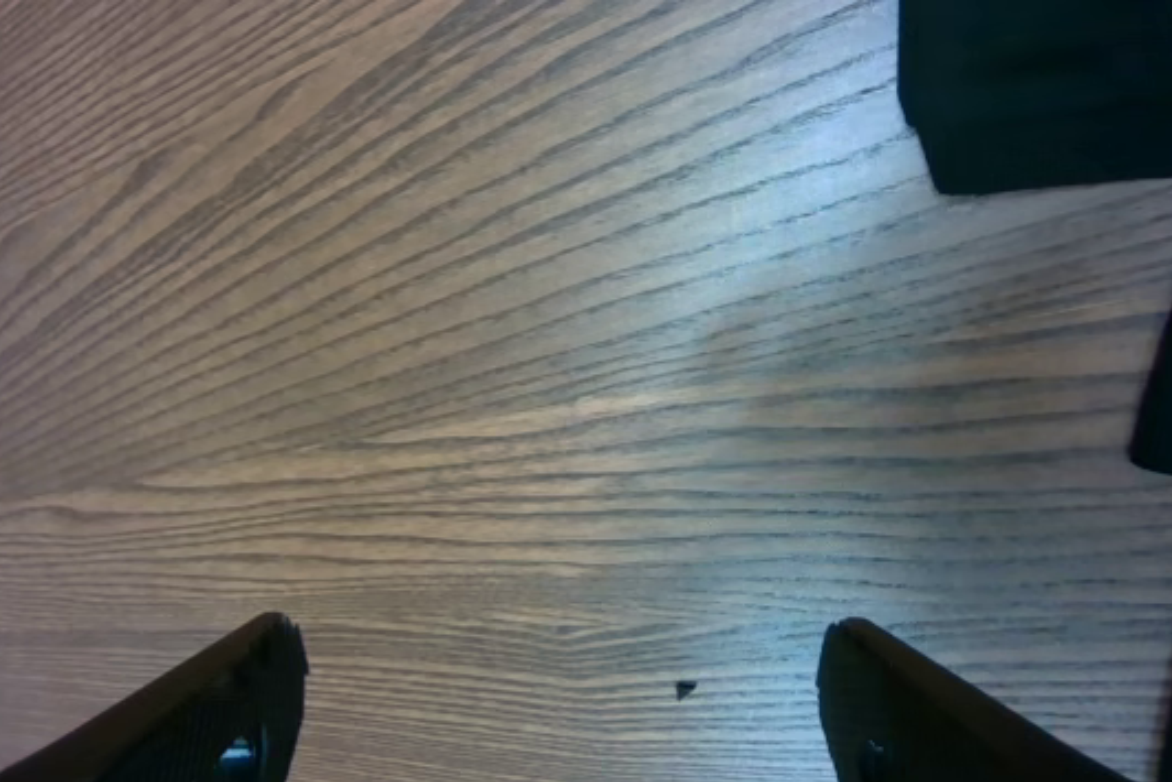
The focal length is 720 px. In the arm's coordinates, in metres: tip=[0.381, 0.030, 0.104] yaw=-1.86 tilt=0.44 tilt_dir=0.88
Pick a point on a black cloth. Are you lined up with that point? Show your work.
Black cloth: at (1062, 91)
Spot straight below the gripper: (728, 424)
Gap right in the image ≈ 0.064 m
Gap up in the image ≈ 0.081 m
Image right, in the arm's axes = (cos(yaw), sin(yaw)) = (cos(-1.86), sin(-1.86)) = (-0.285, -0.958)
Image up, in the arm's axes = (-sin(yaw), cos(yaw)) = (0.958, -0.285)
Move = gap right × image right + gap up × image up = 0.064 × (-0.285, -0.958) + 0.081 × (0.958, -0.285) = (0.059, -0.084) m
Goal = tip + move = (0.381, 0.030) + (0.059, -0.084) = (0.440, -0.054) m
Distance to move = √(0.059² + (-0.084)²) = 0.103 m
Lined up (within 0.02 m)? 0.103 ≥ 0.02, so no
